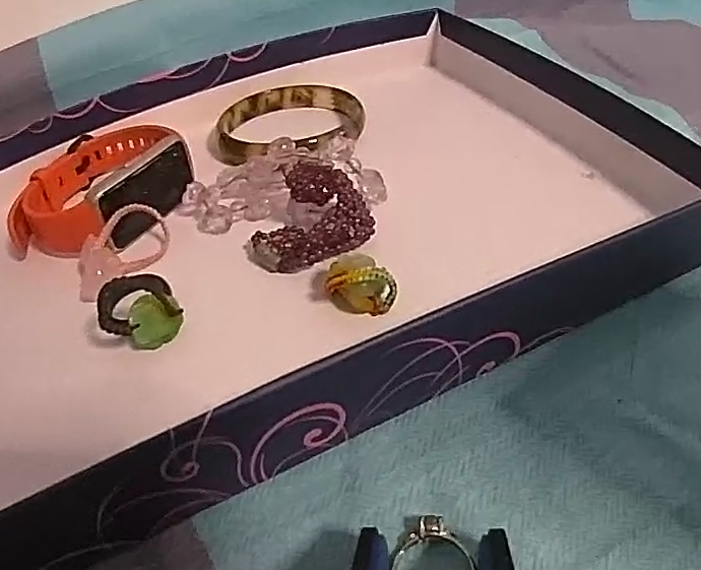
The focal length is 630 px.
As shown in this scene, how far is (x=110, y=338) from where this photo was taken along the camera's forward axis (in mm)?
175

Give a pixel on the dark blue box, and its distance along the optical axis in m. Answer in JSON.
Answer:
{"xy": [424, 369], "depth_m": 0.139}

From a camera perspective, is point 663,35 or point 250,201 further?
point 663,35

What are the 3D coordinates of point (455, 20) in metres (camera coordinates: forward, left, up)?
(0.284, -0.047, 0.131)

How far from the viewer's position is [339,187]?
0.634ft

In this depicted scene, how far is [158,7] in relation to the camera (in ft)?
1.031

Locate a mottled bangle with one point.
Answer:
[292, 125]

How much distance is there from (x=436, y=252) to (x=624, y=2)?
0.375 meters

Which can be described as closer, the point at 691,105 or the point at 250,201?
the point at 250,201

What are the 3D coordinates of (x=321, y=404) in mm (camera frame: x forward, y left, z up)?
(129, 6, -25)

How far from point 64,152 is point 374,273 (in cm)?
15.8

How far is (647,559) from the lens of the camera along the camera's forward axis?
0.114 meters

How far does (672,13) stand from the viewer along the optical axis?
45.2 cm

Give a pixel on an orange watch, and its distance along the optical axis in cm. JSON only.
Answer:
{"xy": [99, 196], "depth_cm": 19.0}

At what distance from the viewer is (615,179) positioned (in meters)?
0.222

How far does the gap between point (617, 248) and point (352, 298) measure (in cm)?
7.2

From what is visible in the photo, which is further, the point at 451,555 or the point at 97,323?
the point at 97,323

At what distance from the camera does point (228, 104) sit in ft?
0.876

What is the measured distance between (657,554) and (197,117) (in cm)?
23.8

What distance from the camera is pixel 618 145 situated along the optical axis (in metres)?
0.217
